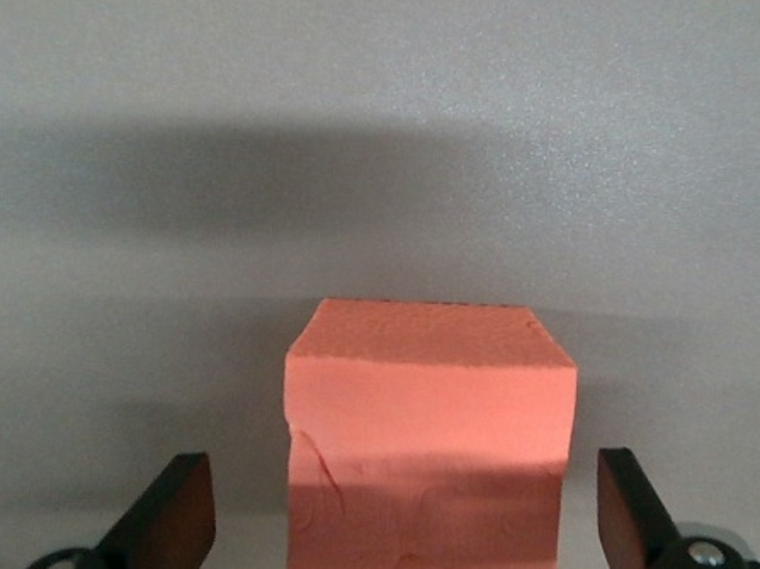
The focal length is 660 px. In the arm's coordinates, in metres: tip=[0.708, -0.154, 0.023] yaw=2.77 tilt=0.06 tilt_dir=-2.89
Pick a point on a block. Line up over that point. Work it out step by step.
Block: pixel (427, 483)
Going straight down, the gripper lands at: (408, 476)
Error right in the picture ≈ 0.005 m
Error up in the picture ≈ 0.010 m
Picture right, in the arm's axes = (cos(yaw), sin(yaw)) = (cos(2.77), sin(2.77)) = (-0.932, 0.363)
Picture up, in the arm's axes = (-sin(yaw), cos(yaw)) = (-0.363, -0.932)
Move = error right × picture right + error up × picture up = 0.005 × (-0.932, 0.363) + 0.010 × (-0.363, -0.932) = (-0.008, -0.008) m
New position = tip + move = (0.708, -0.154) + (-0.008, -0.008) = (0.700, -0.162) m
Length of the move = √((-0.008)² + (-0.008)²) = 0.011 m
Already lined up (within 0.02 m)? 0.011 < 0.02, so yes
